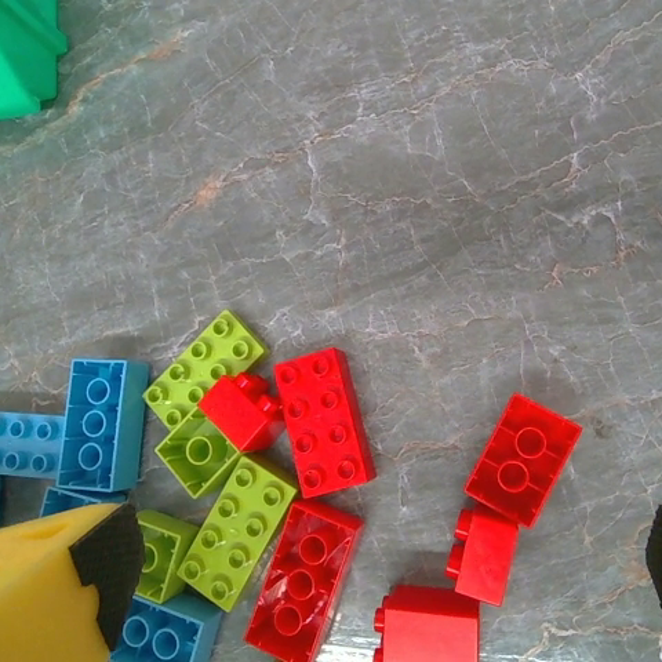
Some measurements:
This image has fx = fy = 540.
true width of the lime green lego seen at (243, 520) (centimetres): 3.1
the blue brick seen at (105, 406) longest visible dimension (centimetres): 6.4
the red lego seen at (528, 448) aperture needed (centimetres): 3.1
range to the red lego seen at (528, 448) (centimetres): 22.9
